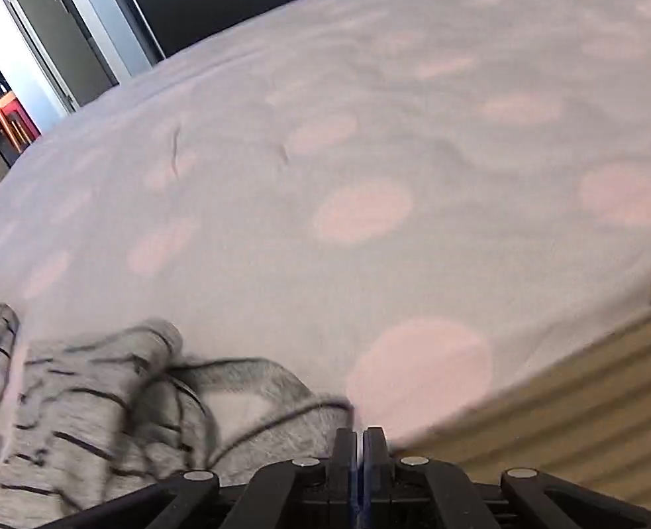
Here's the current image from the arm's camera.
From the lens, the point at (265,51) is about 77.7 cm away.
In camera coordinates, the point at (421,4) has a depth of 71.3 cm.
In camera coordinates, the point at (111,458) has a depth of 18.0 cm.
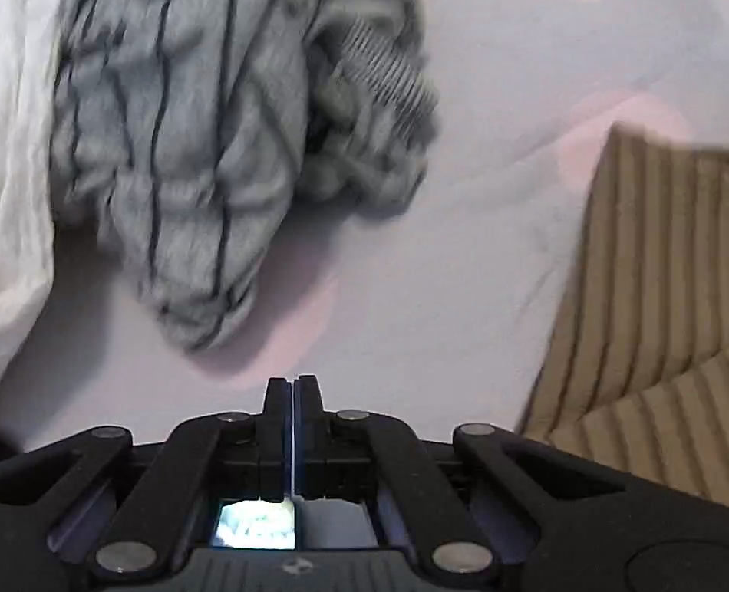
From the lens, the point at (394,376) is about 23.0 cm away.
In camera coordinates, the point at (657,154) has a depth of 23.8 cm.
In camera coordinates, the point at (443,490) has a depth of 7.8 cm.
